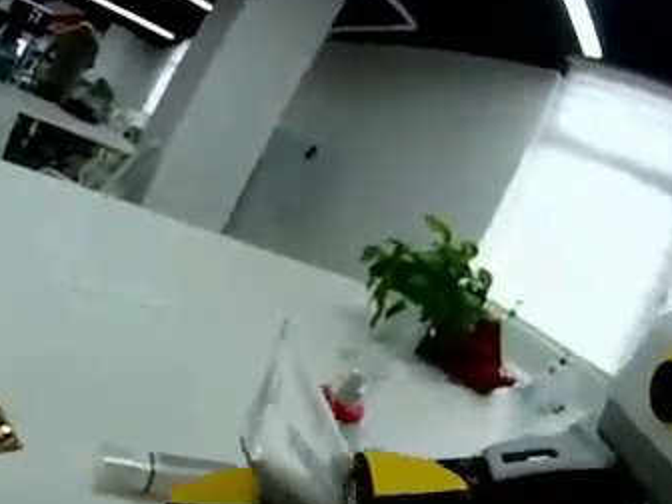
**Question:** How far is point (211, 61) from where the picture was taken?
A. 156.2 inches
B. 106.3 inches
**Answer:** B

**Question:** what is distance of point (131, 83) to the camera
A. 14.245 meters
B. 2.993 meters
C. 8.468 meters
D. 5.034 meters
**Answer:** D

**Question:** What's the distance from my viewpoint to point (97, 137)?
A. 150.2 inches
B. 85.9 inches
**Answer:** B

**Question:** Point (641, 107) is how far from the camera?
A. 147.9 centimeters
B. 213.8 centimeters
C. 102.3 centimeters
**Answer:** B

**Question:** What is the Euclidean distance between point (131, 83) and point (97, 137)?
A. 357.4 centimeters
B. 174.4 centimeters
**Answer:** A

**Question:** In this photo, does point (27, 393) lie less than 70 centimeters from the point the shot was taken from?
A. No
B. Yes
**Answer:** B

